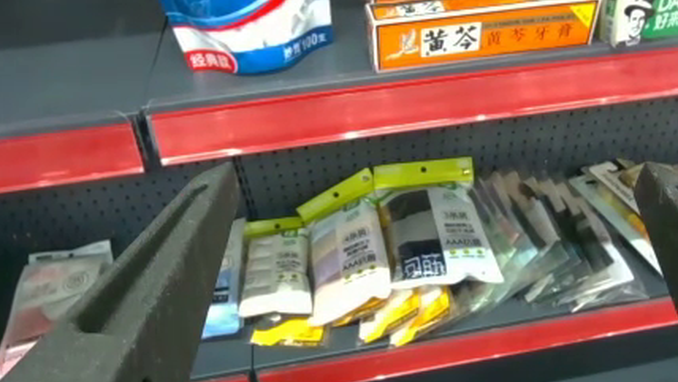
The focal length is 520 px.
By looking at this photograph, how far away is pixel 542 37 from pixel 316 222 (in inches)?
19.65

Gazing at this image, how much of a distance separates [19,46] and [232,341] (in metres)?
0.435

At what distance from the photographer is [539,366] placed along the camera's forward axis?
3.331 ft

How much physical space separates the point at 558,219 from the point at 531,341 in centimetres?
20.3

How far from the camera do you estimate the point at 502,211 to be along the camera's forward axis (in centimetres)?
80.4

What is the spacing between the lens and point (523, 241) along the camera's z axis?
76.1 centimetres

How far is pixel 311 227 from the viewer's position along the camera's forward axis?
840 millimetres

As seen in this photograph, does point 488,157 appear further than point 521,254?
Yes

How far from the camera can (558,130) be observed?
0.876m

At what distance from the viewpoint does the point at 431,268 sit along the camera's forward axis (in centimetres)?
67.9

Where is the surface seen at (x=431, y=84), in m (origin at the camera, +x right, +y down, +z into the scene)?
(0.073, -0.085, 0.421)

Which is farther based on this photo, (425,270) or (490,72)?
(425,270)

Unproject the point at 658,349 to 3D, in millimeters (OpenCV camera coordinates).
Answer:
(664, 332, 1041)

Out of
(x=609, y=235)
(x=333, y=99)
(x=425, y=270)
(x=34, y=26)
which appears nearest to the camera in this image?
(x=333, y=99)

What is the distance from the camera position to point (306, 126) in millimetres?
424

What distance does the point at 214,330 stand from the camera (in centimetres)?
74.2

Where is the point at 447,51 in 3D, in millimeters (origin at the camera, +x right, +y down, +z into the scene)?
(86, -112, 421)

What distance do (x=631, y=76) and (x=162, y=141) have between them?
39.0 centimetres

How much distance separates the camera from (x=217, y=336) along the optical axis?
29.83 inches

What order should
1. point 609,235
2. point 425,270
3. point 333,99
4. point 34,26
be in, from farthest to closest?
point 609,235 > point 425,270 > point 34,26 > point 333,99

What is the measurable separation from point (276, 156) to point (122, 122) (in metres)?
0.406

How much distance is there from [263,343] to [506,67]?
0.508 metres

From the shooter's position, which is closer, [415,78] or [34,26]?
[415,78]
